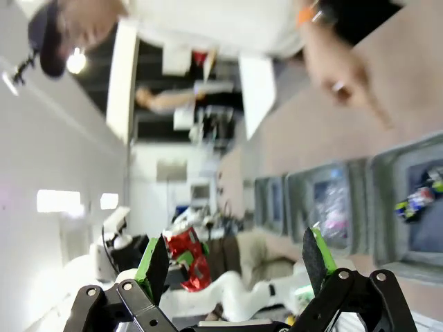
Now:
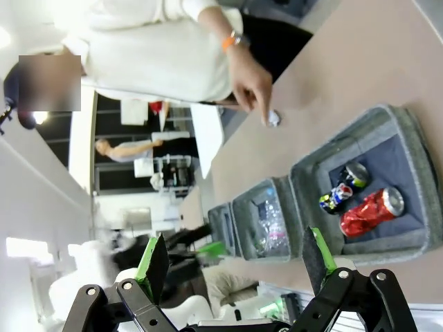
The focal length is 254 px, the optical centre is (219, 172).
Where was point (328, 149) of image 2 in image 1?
[417, 145]
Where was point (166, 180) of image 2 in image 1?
[205, 133]
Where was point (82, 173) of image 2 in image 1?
[120, 122]
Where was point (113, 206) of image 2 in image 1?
[150, 156]
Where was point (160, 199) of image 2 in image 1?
[197, 153]
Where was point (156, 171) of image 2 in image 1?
[195, 124]
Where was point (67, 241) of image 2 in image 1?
[100, 192]
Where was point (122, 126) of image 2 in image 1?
[163, 75]
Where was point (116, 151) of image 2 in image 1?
[156, 102]
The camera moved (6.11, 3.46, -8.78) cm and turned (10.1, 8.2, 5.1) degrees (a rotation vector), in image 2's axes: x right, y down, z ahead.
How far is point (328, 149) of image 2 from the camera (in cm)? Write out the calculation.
Same point in image 1: (417, 145)
Lens distortion: too large to triangulate
Depth ≈ 45.4 cm
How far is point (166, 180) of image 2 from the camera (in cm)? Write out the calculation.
Same point in image 1: (205, 133)
Lens distortion: small
With the camera's turn undone = (205, 133) rotated by (-10.1, -8.2, -5.1) degrees = (167, 181)
Disparity in x = 167 - 166 = 1 px, too small to triangulate
Depth ≈ 546.3 cm
